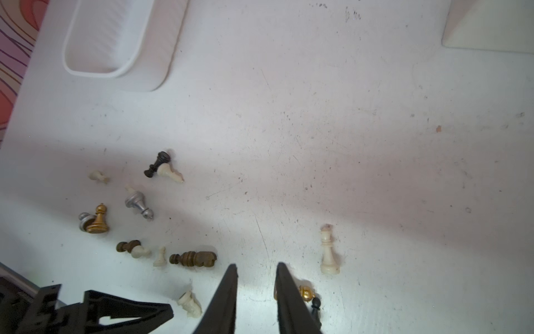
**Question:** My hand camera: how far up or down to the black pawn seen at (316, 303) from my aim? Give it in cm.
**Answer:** Roughly 12.0 cm down.

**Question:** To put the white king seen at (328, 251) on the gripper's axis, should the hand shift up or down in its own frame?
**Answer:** Move down.

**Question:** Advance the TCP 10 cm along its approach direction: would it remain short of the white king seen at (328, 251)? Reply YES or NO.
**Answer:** NO

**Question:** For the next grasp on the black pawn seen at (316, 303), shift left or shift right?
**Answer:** Right, I think.

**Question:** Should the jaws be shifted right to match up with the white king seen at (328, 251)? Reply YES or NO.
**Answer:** YES

